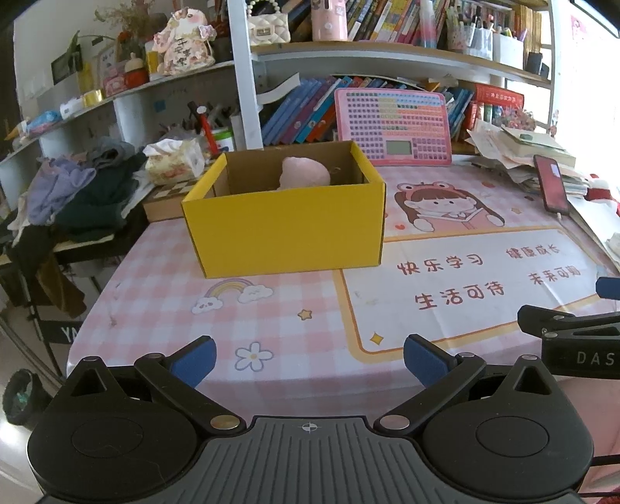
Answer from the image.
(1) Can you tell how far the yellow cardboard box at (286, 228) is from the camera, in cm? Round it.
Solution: About 34 cm.
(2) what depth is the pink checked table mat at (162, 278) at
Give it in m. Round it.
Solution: About 0.39 m.
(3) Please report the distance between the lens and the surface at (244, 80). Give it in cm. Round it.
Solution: About 57 cm.
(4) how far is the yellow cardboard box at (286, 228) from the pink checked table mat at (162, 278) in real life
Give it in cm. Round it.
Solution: About 21 cm.
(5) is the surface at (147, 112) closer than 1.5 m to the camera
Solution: Yes.
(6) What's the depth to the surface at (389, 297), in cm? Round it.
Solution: About 33 cm.
